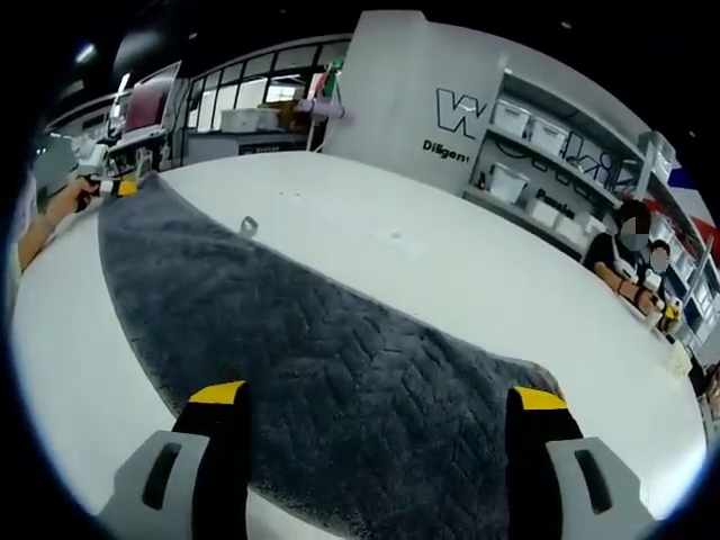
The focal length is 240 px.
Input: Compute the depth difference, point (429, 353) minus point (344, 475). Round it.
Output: 8 centimetres farther.
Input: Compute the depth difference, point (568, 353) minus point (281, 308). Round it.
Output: 4 centimetres farther.
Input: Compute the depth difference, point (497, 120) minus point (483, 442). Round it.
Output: 123 centimetres farther.
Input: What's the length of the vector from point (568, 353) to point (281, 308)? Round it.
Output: Just about 32 centimetres.
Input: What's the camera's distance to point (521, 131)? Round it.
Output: About 130 centimetres from the camera.
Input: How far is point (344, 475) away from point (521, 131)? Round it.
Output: Looks like 209 centimetres.
